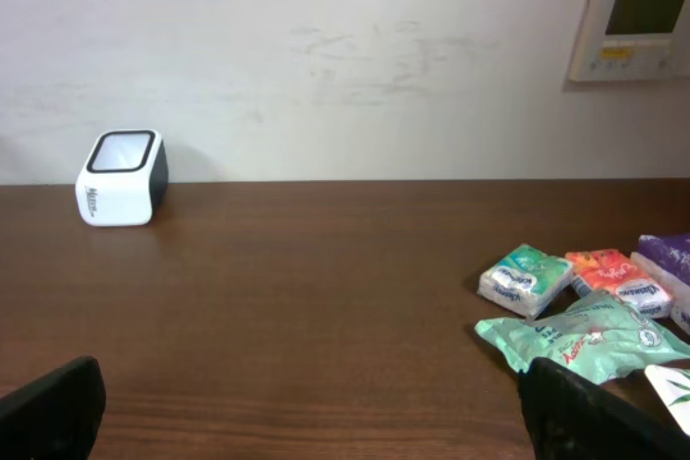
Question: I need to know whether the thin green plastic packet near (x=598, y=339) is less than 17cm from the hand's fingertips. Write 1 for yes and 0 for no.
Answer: 0

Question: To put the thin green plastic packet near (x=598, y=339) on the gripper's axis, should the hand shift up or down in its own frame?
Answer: down

